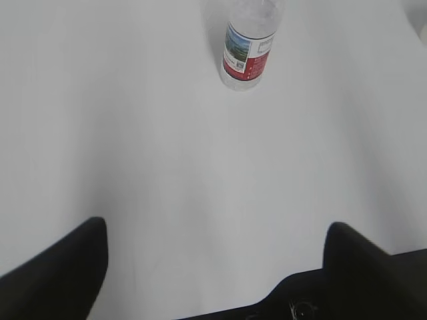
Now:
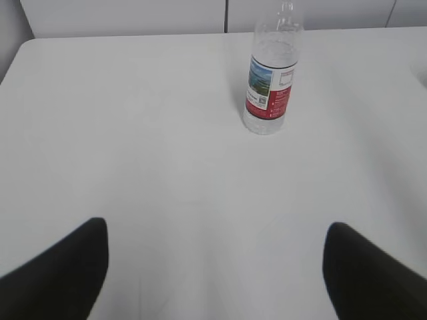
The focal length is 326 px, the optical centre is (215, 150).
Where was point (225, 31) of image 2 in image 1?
out of view
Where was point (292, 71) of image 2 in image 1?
[271, 38]
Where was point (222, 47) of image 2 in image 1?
out of view
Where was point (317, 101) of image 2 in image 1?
[299, 45]
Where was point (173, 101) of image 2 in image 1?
[146, 50]
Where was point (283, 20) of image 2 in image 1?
out of view
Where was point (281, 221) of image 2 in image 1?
[255, 187]
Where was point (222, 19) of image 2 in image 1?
out of view
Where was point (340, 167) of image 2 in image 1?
[315, 126]
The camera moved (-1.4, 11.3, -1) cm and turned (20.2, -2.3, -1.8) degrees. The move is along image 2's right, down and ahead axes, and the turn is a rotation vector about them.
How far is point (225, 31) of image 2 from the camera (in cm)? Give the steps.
Match in image 1: out of view, so can't triangulate
Depth: about 74.8 cm
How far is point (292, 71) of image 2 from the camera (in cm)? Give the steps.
Match in image 1: (271, 38)
Lens distortion: small
Without the rotation = (271, 38) rotated by (-20.2, 2.3, 1.8) degrees = (283, 159)
Disparity in y = 159 - 71 = 88 px
Pixels from centre = 159 - 150 = 9 px
Depth = (focal length * move down - pixels from centre * move ahead) / disparity = (326 * 11.3 - 9 * (-1)) / 88 = (3683.8 - (-9)) / 88 = 3692.8 / 88 = 42.0 cm
